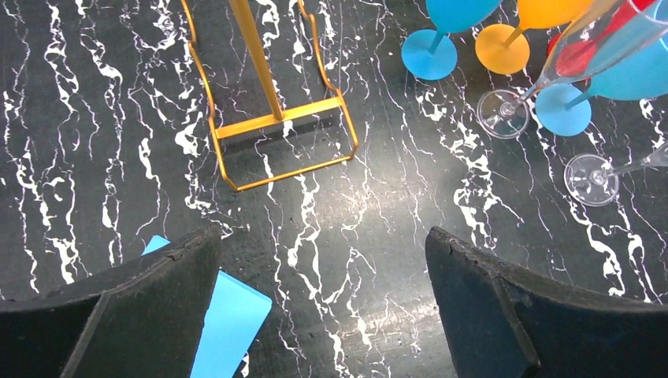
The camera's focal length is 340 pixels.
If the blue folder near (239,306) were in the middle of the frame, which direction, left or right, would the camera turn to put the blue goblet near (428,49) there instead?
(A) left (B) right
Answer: B
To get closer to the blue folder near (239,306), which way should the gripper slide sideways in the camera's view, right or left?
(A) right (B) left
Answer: B
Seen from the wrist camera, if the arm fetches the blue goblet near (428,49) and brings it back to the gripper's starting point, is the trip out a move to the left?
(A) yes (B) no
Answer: B
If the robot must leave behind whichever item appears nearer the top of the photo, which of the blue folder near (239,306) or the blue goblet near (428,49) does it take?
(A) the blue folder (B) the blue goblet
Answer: A
